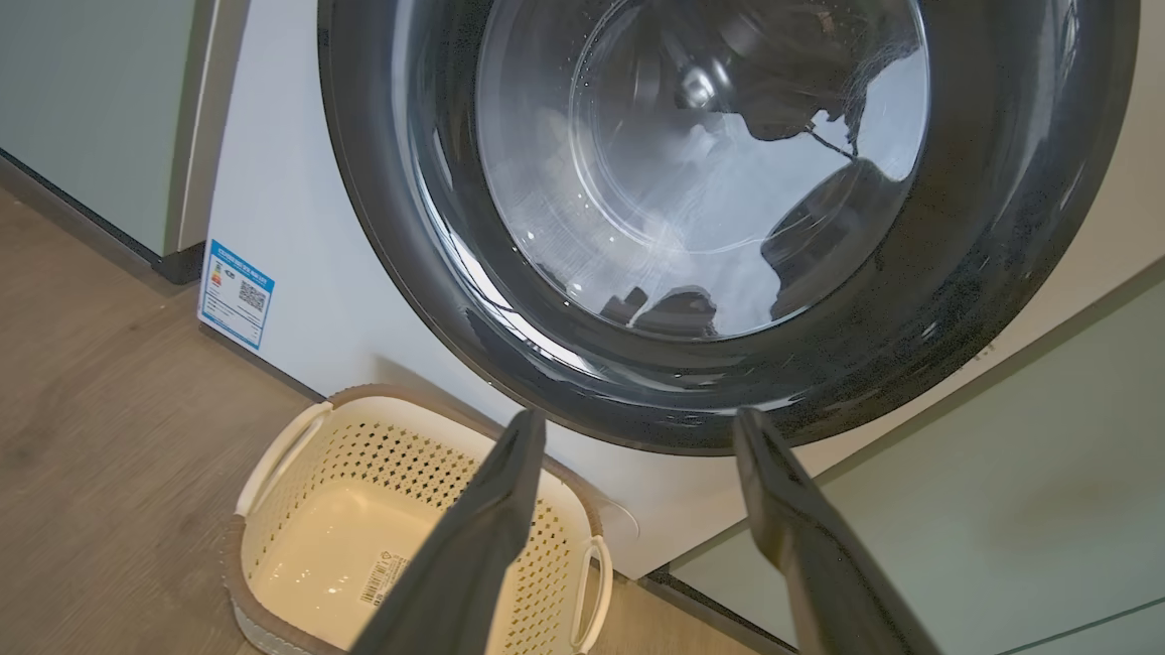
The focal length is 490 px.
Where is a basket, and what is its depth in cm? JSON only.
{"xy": [300, 440], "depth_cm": 40.4}
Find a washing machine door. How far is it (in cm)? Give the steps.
Pixel: (1005, 248)
Edge pixels: (362, 226), (1078, 226)
Size in the image = 1078 − 362 = 716 px
Actual size ≈ 48.2 cm
Distance = focal length × actual size ÷ size in the image = 490 × 48.2 ÷ 716 = 33.0 cm
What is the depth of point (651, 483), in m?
0.524
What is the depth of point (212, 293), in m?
0.492
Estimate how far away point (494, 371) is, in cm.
42.6
